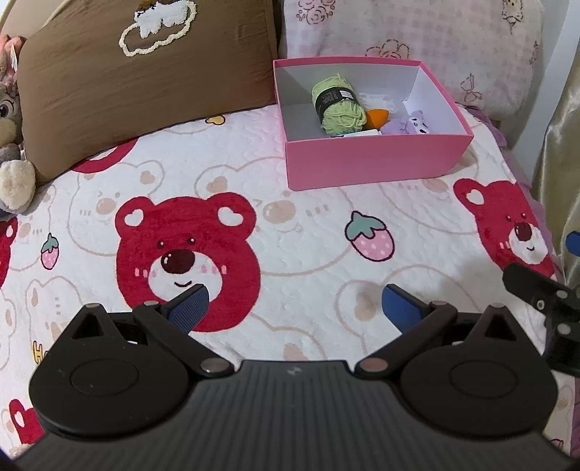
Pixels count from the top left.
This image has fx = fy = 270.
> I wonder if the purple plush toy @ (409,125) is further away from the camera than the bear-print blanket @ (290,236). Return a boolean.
true
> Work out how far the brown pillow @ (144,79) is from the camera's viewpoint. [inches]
13.4
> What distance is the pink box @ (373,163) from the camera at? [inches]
13.1
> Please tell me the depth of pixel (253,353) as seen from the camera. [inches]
10.4
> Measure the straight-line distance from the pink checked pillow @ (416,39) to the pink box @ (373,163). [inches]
9.9
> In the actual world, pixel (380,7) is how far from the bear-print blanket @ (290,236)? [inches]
14.5
